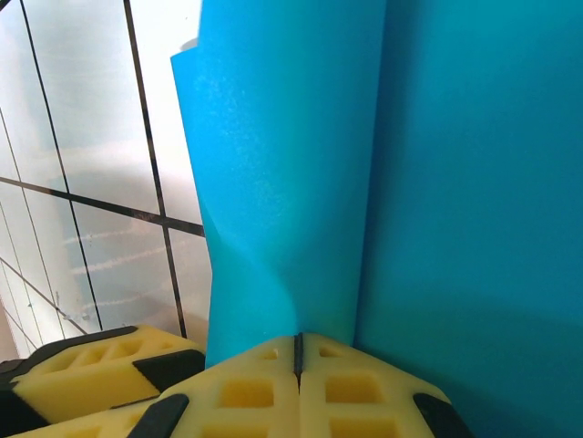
**Quick one: depth of the point at (266,143)?**
About 8.3 centimeters from the camera.

**Of the point at (50,289) and the point at (63,354), which has the smaller depth?**
That would be the point at (63,354).

**Which would the camera see as farther away: the point at (387,109) or the point at (79,43)?**
The point at (79,43) is more distant.

**Tell me the distance from the viewpoint to the point at (453,104).**
Roughly 5.8 centimeters from the viewpoint.

**Distance from camera to the point at (546,381): does it exceed 10 centimeters? Answer yes or no.**
no

**How much is the distance from the point at (266,143) to the point at (453,104)?**
Straight line: 4.1 centimeters.

**The point at (63,354) from the point at (50,289), distance?**
19.6 centimeters

